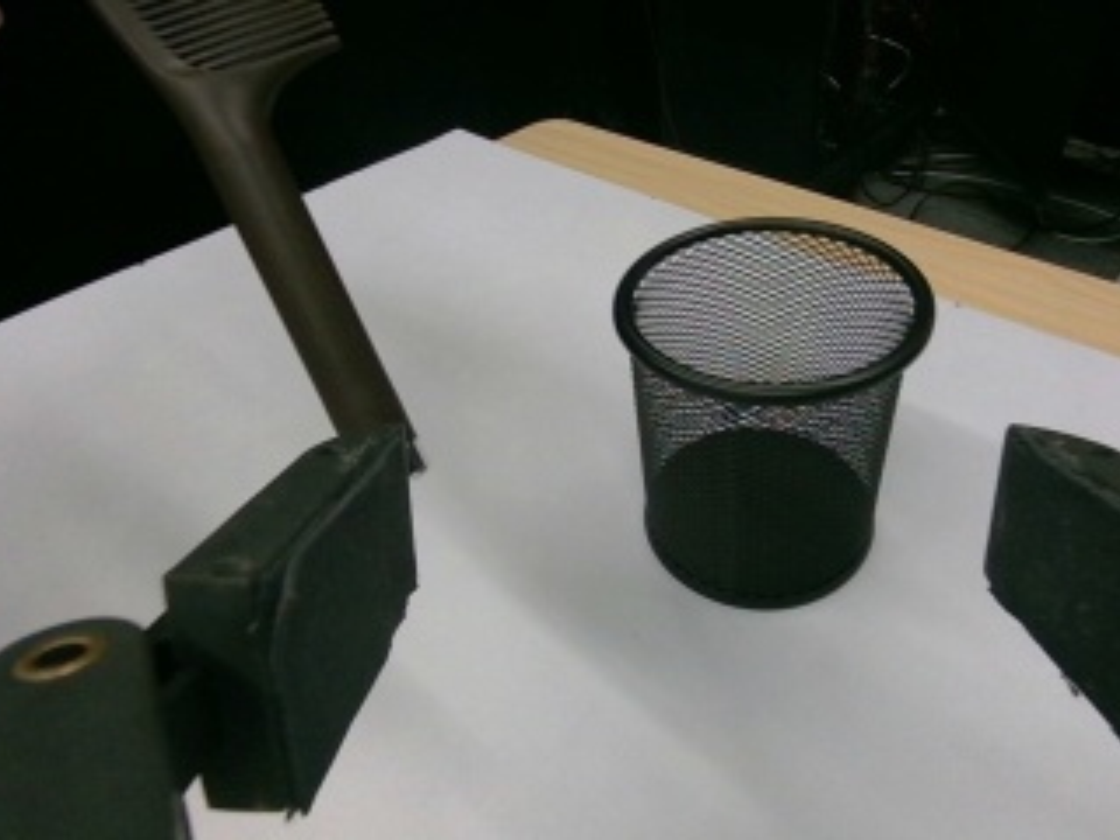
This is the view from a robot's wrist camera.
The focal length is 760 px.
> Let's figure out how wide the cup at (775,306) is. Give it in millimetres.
About 71 millimetres.
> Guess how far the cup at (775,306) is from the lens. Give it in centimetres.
About 26.4 centimetres.
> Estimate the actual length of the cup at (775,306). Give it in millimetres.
About 127 millimetres.
